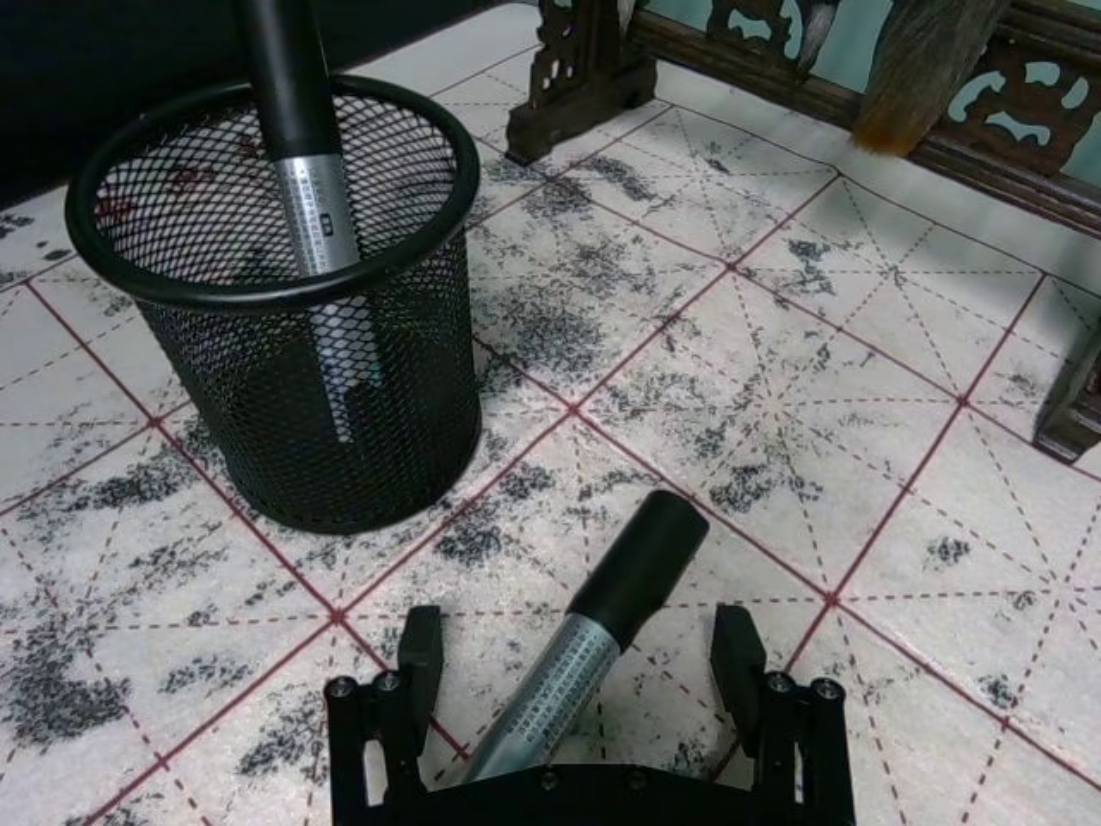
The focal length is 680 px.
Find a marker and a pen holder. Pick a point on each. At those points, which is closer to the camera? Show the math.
Marker: at (594, 627), depth ≈ 17.1 cm
Pen holder: at (310, 369), depth ≈ 14.9 cm
Comparison: 14.9 < 17.1
Closer: pen holder
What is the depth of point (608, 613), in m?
0.173
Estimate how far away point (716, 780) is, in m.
0.164
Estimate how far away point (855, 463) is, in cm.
22.1
